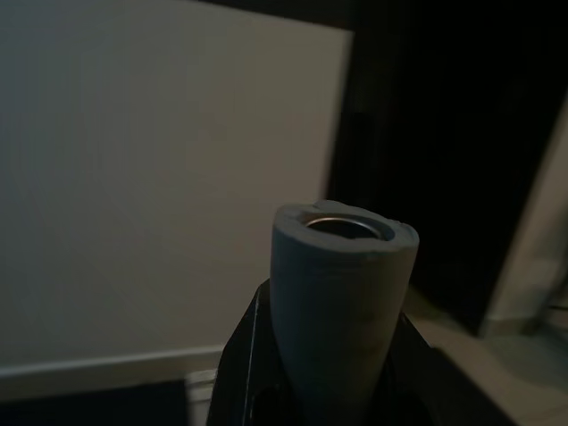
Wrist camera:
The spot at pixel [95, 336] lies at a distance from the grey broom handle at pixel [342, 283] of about 92.7 cm.
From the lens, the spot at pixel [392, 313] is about 6.5 cm away.
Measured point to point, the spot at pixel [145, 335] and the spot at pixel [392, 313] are 91.8 cm apart.
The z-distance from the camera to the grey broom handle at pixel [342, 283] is 5.9 cm.
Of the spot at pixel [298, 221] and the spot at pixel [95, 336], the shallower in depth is the spot at pixel [298, 221].
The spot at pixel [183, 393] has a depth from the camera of 88.2 cm.
